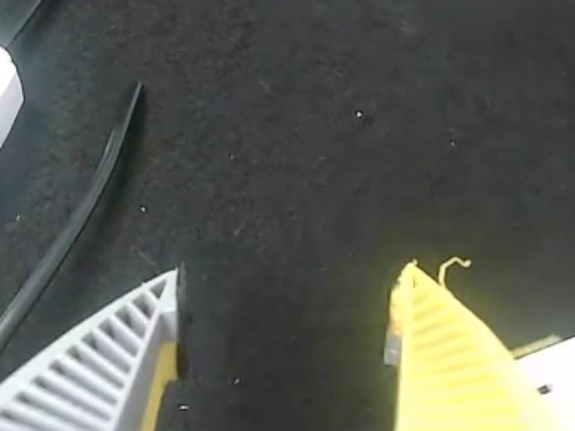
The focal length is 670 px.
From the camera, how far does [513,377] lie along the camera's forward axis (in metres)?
0.096

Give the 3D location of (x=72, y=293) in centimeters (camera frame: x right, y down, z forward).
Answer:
(-5.9, 2.1, 18.2)

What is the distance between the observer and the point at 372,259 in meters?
0.201

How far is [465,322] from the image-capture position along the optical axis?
0.346 ft

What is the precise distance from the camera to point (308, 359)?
0.185 metres

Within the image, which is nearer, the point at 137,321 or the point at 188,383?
the point at 137,321

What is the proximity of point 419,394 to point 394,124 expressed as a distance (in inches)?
5.55

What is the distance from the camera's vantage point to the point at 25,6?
0.220 meters

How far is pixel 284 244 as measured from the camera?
0.651 feet

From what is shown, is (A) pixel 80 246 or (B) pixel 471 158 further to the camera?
(B) pixel 471 158

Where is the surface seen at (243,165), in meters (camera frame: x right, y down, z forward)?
(-0.014, -0.016, 0.208)

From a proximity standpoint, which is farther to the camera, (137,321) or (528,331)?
(528,331)

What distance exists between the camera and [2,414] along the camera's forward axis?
3.40 inches

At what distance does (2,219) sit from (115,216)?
1.24 inches

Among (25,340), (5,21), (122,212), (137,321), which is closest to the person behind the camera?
(137,321)

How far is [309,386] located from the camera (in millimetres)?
182

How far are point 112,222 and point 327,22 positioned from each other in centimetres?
10.8

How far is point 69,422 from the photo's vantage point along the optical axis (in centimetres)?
8.6

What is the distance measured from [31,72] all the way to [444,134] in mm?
137

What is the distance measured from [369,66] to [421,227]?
6.2 cm

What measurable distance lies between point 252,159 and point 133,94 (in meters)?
0.044

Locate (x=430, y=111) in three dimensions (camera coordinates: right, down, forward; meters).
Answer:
(0.048, -0.036, 0.229)

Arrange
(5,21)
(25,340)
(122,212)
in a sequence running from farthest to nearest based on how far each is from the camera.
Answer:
1. (5,21)
2. (122,212)
3. (25,340)
